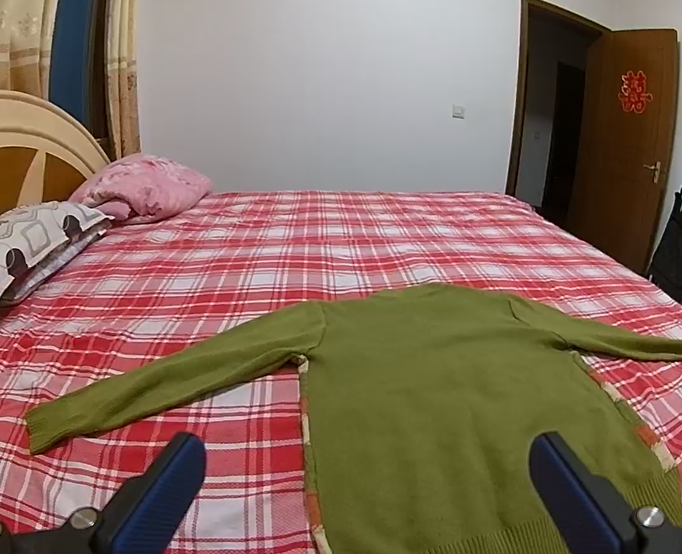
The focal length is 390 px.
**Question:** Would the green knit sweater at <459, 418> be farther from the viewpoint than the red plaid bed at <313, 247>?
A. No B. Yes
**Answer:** A. No

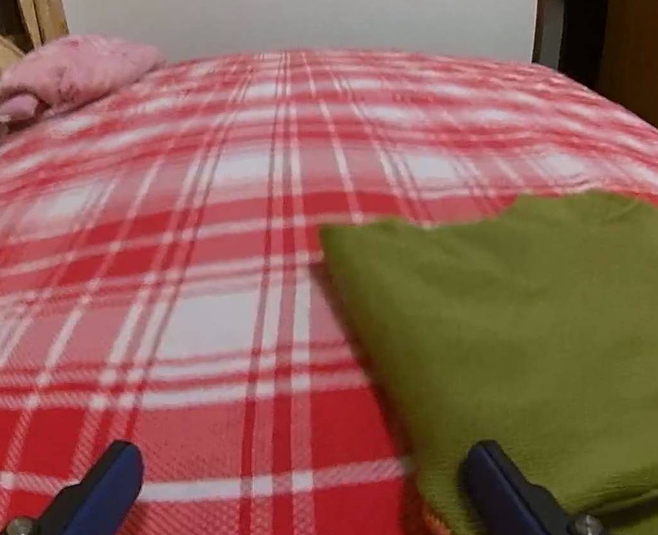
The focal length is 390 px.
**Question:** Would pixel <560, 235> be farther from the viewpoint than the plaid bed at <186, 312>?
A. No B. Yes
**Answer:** B. Yes

